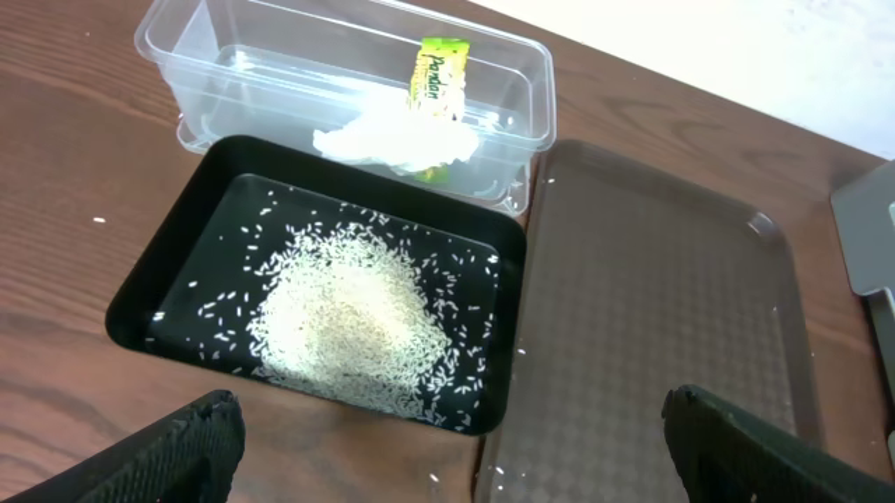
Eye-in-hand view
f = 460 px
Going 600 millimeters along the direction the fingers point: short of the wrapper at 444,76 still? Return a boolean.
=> False
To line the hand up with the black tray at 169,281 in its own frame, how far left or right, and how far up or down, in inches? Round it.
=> 8 inches to the left; 4 inches down
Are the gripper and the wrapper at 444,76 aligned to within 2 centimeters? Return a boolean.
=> False
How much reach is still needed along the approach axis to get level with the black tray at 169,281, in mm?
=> 222 millimeters
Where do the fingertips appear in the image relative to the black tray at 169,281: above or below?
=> Below
